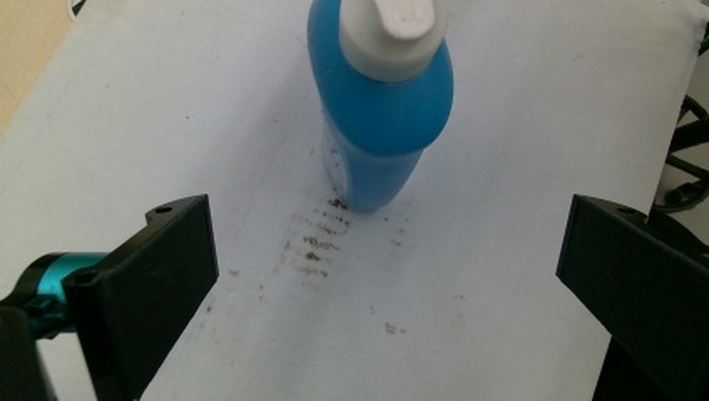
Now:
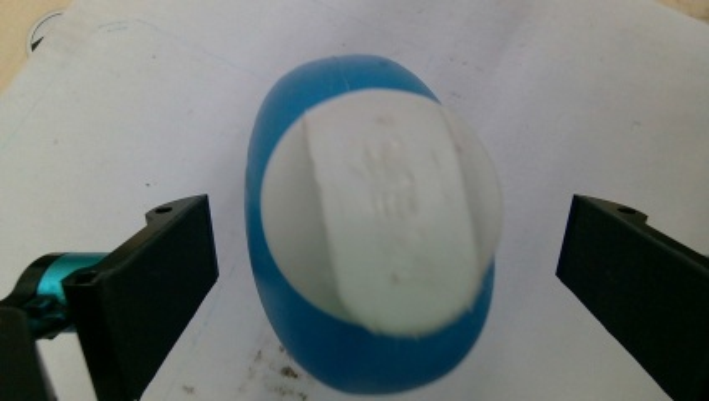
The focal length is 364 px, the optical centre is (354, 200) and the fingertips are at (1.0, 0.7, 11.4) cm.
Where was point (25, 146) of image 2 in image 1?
[82, 90]
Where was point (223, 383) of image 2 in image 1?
[261, 267]
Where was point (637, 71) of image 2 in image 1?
[579, 13]
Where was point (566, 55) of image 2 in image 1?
[522, 3]
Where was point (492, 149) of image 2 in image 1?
[464, 80]
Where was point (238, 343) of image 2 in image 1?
[270, 236]
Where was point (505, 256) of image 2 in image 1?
[476, 162]
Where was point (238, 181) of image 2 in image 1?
[260, 111]
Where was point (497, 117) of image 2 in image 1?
[467, 54]
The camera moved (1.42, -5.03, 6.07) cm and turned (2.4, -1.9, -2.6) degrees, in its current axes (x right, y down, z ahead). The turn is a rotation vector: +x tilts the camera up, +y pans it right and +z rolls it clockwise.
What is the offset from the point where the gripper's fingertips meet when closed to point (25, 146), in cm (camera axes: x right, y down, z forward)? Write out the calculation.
In image 1: (82, 90)
Lens distortion: small
Without the rotation = (82, 90) rotated by (-2.4, 1.9, 2.6) degrees = (108, 97)
Disparity in x = 108 - 25 = 83 px
Pixels from centre = 108 - 354 = -246 px
Depth = (focal length * move right - pixels from centre * move ahead) / disparity = (364 * 1.42 - (-246) * 6.07) / 83 = (516.88 - (-1493.22)) / 83 = 2010.1 / 83 = 24.2 cm
Right of the camera ≈ -22.1 cm
Down from the camera ≈ -3.7 cm
Offset = (right, down, depth) - fingertips = (-22.1, -3.7, 24.2) - (1.0, 0.7, 11.4) = (-23.1, -4.4, 12.8) cm
Would closing now pinch that exact spot? no
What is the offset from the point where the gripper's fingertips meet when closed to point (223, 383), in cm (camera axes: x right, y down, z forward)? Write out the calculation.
In image 1: (261, 267)
Lens distortion: small
Without the rotation = (261, 267) rotated by (-2.4, 1.9, 2.6) degrees = (270, 278)
Disparity in y = 278 - 383 = -105 px
Pixels from centre = 278 - 200 = 78 px
Depth = (focal length * move down - pixels from centre * move ahead) / disparity = (364 * (-5.03) - 78 * 6.07) / (-105) = (-1830.92 - 473.46) / (-105) = -2304.38 / (-105) = 21.9 cm
Right of the camera = (x - centre x) * depth / focal length = (223 - 354) * 21.9 / 364 = -7.9 cm
Down from the camera = (y - centre y) * depth / focal length = (383 - 200) * 21.9 / 364 = 11.0 cm
Offset = (right, down, depth) - fingertips = (-7.9, 11.0, 21.9) - (1.0, 0.7, 11.4) = (-8.9, 10.3, 10.5) cm
Would closing now pinch that exact spot? no
